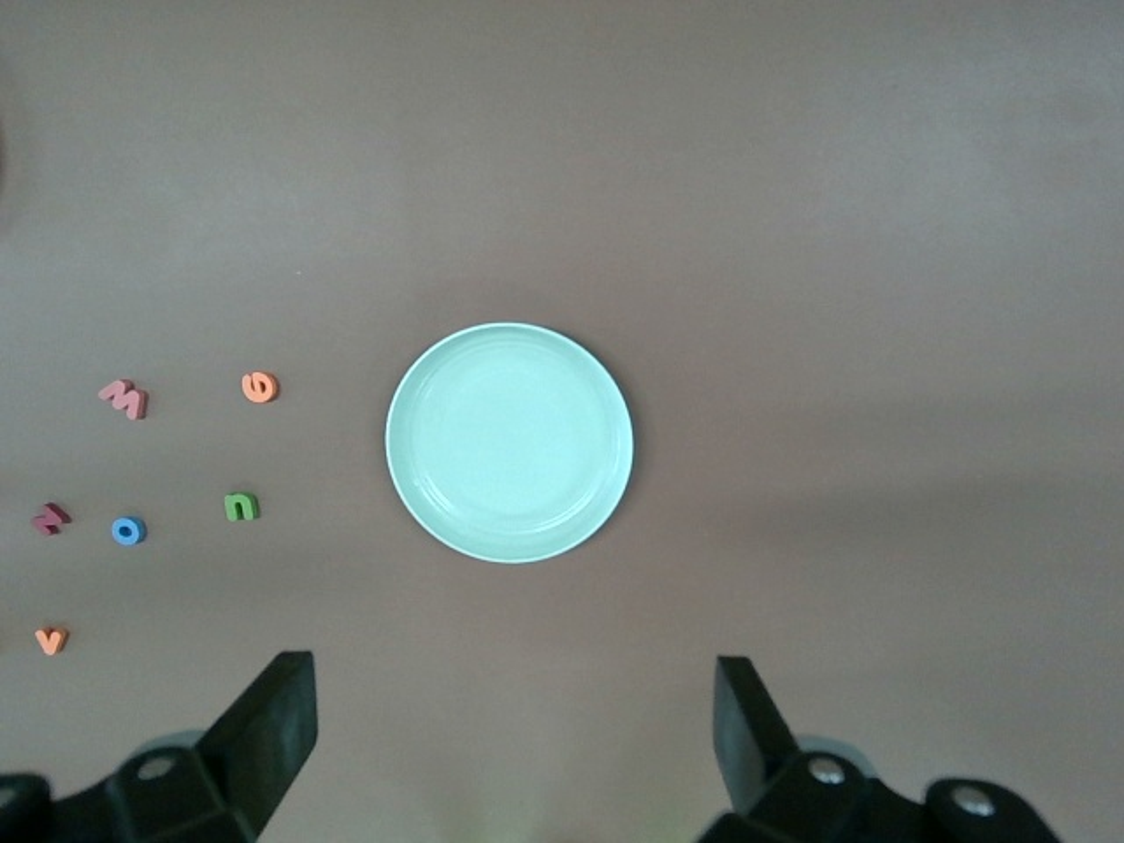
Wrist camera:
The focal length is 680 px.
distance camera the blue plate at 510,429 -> 22 in
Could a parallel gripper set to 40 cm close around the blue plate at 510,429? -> Yes
